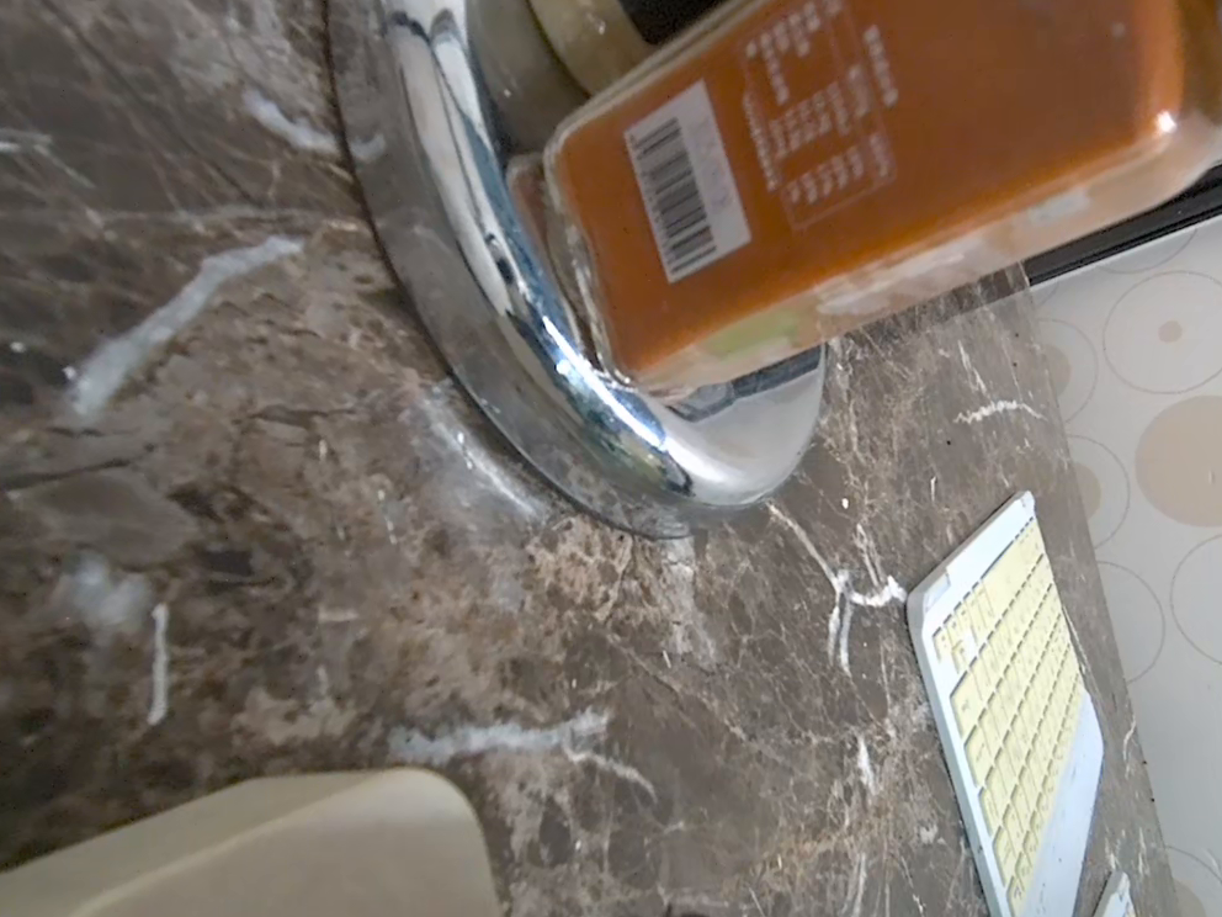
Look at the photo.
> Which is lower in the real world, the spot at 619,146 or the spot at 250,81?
It's the spot at 250,81.
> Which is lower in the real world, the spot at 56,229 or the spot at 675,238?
It's the spot at 56,229.
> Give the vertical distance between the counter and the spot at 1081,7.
It's 0.101 meters up.
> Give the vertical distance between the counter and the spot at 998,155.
Its height is 0.088 meters.
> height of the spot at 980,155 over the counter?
Its height is 0.087 meters.
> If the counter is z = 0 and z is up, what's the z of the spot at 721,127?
It's 0.056 meters up.
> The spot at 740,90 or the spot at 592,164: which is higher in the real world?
The spot at 740,90 is higher.
